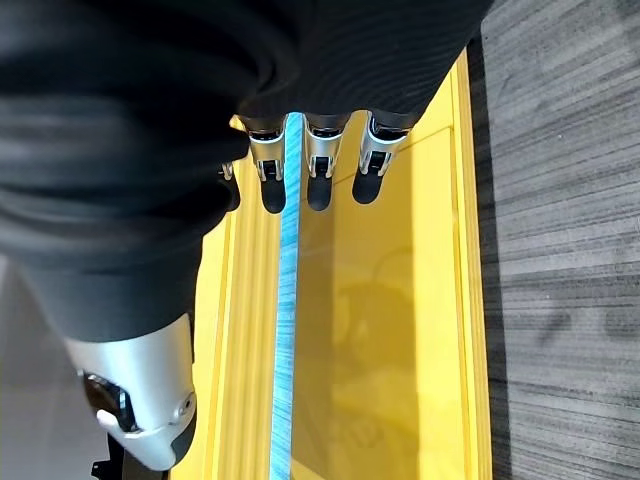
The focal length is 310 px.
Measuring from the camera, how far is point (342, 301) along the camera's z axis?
0.648 meters

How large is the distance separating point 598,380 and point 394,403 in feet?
0.970

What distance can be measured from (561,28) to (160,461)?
805 mm

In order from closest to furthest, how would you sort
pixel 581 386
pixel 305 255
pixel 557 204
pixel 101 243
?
1. pixel 101 243
2. pixel 581 386
3. pixel 557 204
4. pixel 305 255

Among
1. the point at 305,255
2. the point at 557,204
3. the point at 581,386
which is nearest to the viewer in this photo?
the point at 581,386

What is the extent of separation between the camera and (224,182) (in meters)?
0.071

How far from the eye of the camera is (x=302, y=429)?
2.298 feet

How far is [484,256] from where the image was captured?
61.2 cm

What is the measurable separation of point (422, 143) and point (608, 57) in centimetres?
30.8

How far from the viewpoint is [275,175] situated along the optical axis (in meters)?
0.172

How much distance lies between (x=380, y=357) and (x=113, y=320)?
0.541m

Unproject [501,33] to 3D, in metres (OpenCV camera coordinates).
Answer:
(0.389, -0.439, 0.625)

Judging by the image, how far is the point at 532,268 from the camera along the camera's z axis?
54.6 cm

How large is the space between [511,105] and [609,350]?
0.448m

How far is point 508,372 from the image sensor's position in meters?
0.557

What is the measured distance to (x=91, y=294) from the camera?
6.1 centimetres

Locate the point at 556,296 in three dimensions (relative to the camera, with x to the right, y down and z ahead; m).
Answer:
(0.408, 0.067, 0.514)

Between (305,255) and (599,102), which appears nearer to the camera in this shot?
(599,102)

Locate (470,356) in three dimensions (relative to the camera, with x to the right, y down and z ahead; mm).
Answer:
(224, 137, 429)

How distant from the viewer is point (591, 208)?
0.491 metres

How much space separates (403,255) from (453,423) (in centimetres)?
25.4

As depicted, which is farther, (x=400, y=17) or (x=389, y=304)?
(x=389, y=304)

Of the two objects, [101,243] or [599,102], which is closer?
[101,243]
